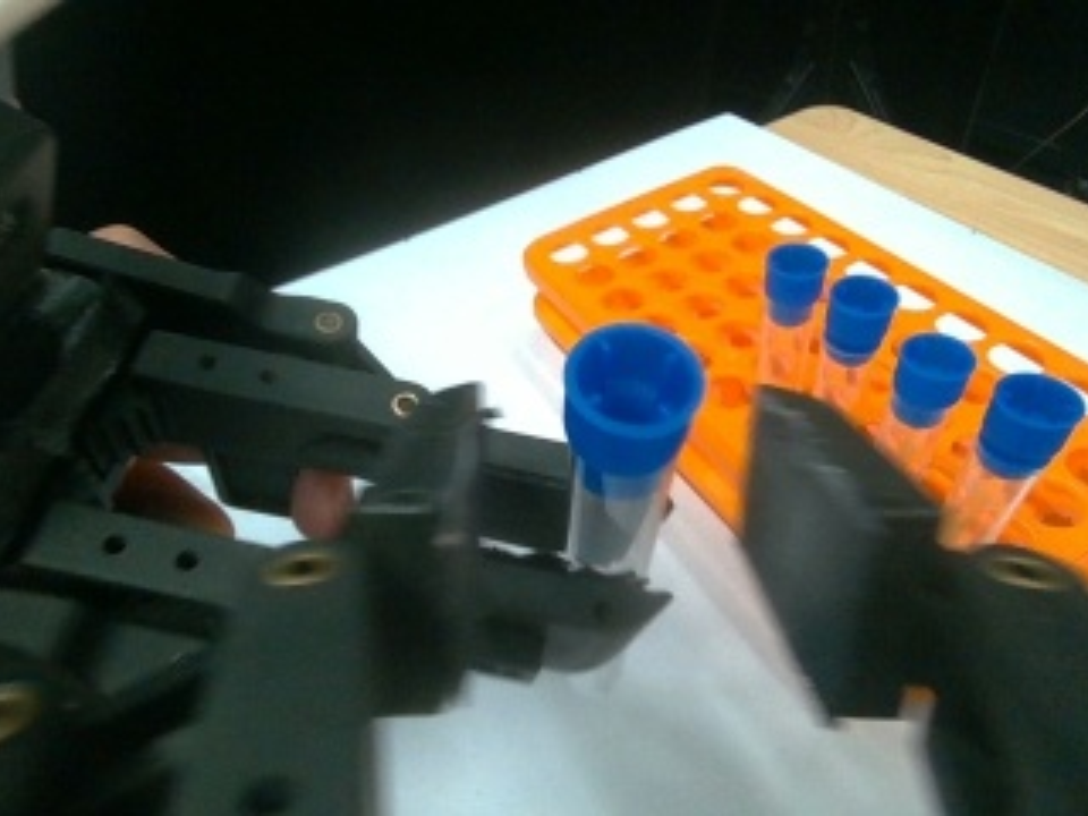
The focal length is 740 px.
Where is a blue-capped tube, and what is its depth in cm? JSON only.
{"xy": [630, 368], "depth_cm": 8.9}
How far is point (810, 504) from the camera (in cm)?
7.9
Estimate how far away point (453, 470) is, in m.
0.078
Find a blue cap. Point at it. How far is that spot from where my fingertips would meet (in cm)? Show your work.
Where the fingertips would meet: at (601, 450), depth ≈ 11.2 cm
Blue cap: at (1038, 406), depth ≈ 14.9 cm
Forward = object depth - fingertip depth = 14.9 - 11.2 = 3.7 cm
Right of the fingertips ≈ 9.2 cm
Down from the fingertips ≈ -0.7 cm
Distance = √(forward² + right² + down²) = √(3.7² + 9.2² + (-0.7)²) = 9.9 cm
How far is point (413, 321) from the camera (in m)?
0.392
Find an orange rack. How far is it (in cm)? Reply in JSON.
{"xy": [657, 263], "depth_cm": 32.2}
